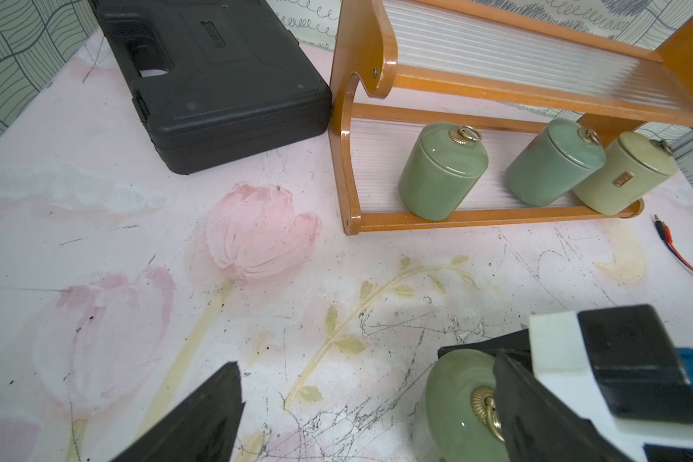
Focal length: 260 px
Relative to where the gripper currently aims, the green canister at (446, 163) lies 7.2 centimeters right and 2.7 centimeters up.
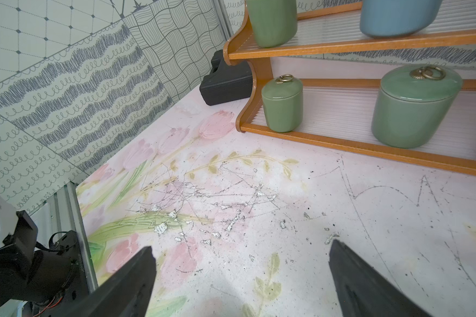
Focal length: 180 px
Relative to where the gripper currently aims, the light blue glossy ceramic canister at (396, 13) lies 16.6 centimeters right and 12.3 centimeters up.
